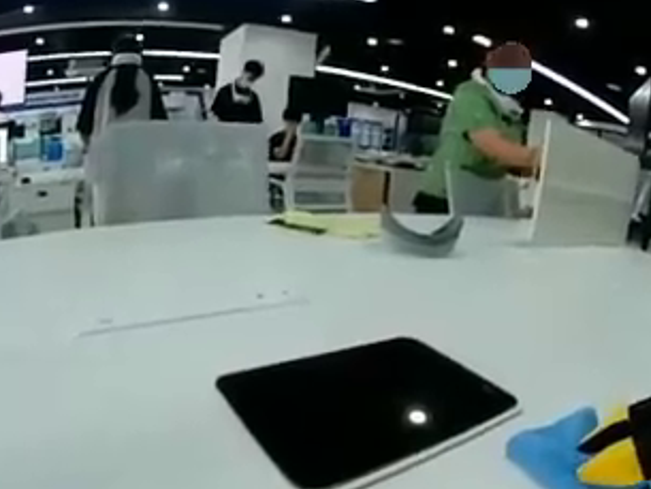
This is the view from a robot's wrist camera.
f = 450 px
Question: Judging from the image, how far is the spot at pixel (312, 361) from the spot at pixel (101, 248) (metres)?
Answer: 0.578 metres.

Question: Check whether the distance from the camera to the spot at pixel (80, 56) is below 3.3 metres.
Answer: No.

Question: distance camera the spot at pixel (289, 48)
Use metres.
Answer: 5.773 metres.

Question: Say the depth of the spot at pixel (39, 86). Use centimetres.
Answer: 546.0 centimetres.

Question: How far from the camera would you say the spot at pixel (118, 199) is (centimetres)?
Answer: 107.9 centimetres.

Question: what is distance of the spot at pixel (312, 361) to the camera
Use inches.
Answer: 16.1 inches.

